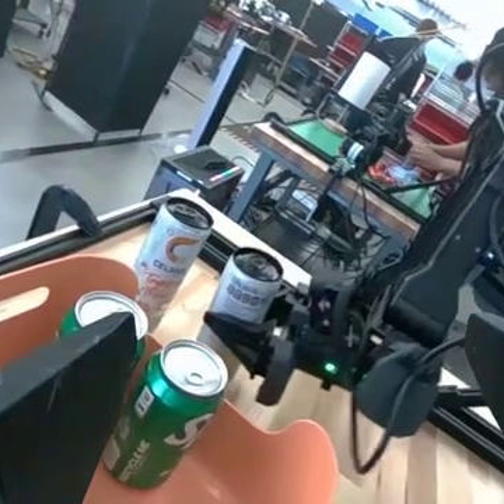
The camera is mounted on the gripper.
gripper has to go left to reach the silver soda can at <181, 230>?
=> Yes.
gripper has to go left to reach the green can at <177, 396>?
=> Yes.
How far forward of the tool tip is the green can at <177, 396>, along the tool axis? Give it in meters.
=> Roughly 0.170 m.
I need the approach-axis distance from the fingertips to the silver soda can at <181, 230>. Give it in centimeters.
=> Roughly 33.9 cm.
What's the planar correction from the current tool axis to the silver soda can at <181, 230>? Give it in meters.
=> Left by 0.096 m, then down by 0.076 m.
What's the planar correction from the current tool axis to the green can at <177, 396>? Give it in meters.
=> Left by 0.074 m, then down by 0.147 m.
